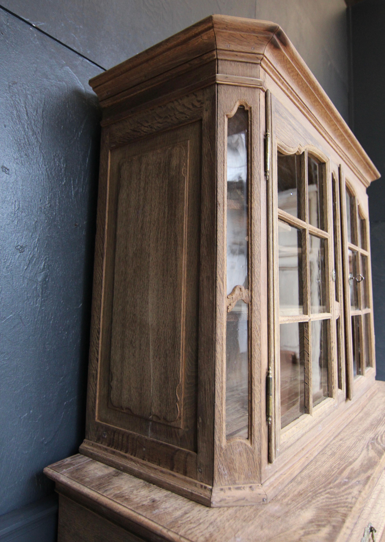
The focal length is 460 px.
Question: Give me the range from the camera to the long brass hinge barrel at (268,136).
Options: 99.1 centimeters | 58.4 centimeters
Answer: 99.1 centimeters

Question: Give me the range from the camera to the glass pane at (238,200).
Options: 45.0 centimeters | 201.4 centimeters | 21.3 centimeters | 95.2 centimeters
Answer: 95.2 centimeters

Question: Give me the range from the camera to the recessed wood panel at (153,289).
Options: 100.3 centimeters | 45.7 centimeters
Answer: 100.3 centimeters

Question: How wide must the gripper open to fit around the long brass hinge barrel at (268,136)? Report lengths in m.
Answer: 0.012 meters.

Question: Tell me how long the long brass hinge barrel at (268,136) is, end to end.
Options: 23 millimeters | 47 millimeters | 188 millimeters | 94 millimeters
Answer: 188 millimeters

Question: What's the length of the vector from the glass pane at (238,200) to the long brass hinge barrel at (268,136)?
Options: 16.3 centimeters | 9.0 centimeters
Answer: 16.3 centimeters

